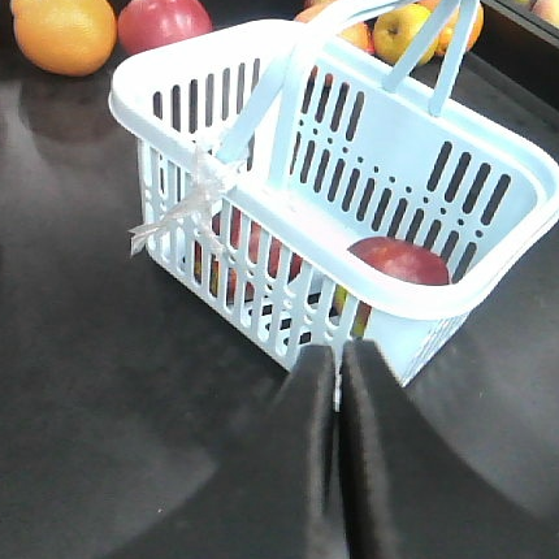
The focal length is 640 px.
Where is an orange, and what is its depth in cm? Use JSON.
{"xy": [63, 18], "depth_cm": 61.5}
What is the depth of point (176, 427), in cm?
40.0
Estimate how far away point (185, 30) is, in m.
0.648
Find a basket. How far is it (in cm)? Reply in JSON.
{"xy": [421, 181], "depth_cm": 49.8}
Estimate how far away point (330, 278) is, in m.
0.328
